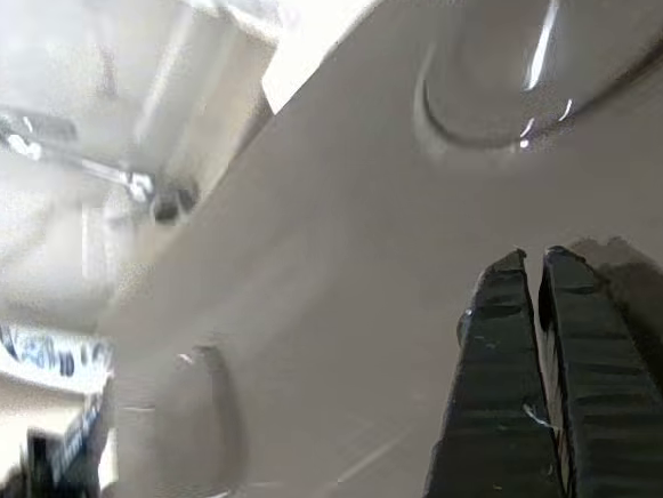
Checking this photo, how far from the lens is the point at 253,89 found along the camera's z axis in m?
1.414

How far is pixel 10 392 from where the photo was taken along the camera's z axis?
1.474 m

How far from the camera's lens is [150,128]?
142.7 cm

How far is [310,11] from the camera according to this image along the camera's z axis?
0.672 m

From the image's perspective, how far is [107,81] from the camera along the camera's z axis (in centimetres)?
137.5

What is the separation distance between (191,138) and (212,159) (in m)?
0.052

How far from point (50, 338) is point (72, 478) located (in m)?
0.986

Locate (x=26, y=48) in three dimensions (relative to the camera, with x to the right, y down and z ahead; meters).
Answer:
(-0.465, -0.310, 1.321)

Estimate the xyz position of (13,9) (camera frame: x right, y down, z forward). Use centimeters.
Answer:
(-47.1, -36.1, 129.0)

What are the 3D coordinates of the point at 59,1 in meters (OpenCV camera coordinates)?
(-0.408, -0.380, 1.300)

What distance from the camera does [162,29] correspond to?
1.354m

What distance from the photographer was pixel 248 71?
141.1 centimetres

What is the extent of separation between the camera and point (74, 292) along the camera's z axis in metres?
1.558

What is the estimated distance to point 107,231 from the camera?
1.506 metres
